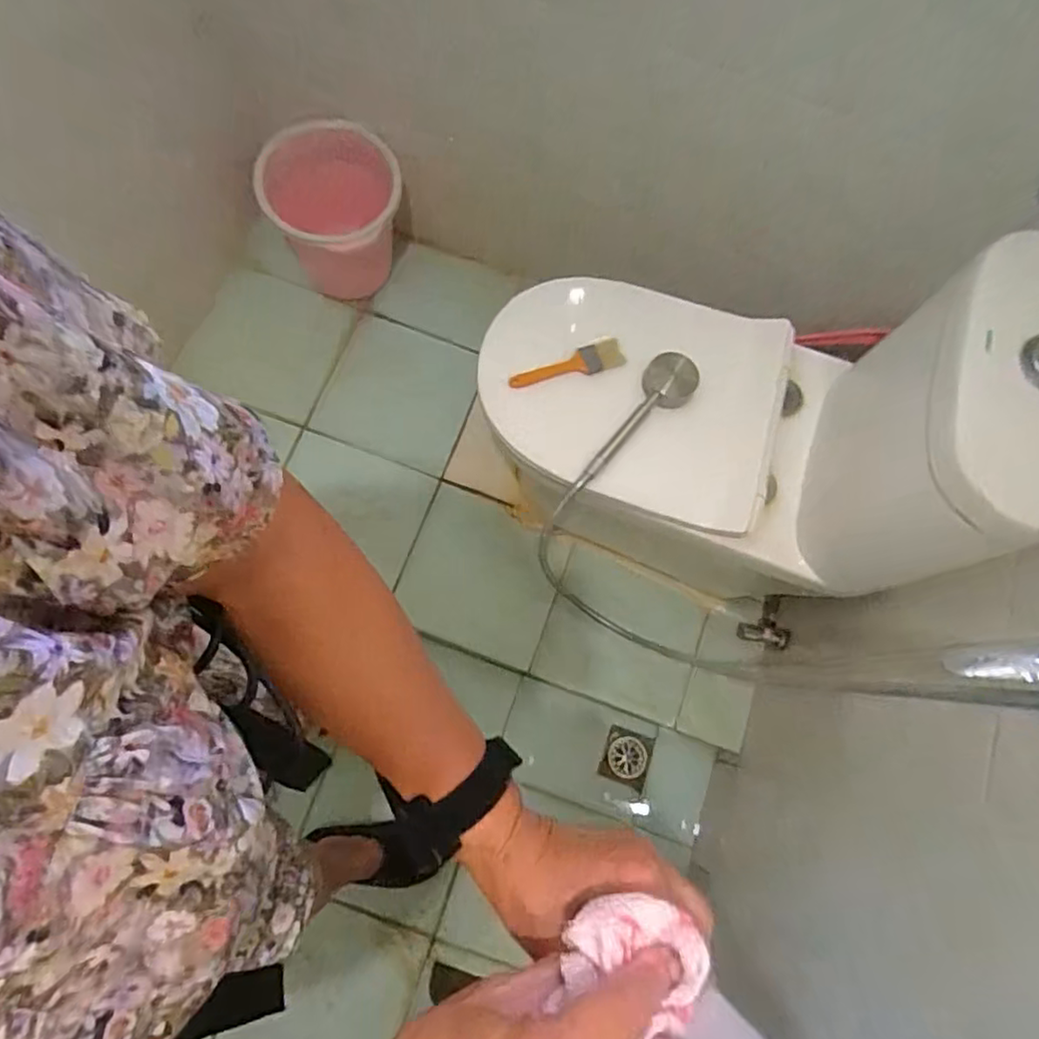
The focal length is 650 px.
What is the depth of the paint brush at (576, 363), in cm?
95.7
